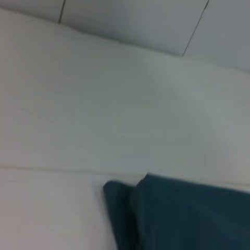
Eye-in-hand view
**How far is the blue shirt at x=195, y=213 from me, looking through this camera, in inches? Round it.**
approximately 15 inches

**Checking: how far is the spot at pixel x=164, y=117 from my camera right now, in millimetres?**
approximately 578 millimetres

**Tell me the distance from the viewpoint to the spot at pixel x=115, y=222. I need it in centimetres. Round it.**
approximately 32 centimetres

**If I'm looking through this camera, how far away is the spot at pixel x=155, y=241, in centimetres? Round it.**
approximately 31 centimetres

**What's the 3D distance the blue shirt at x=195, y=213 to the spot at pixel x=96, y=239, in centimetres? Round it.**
approximately 13 centimetres

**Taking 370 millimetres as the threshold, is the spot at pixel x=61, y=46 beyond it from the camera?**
yep

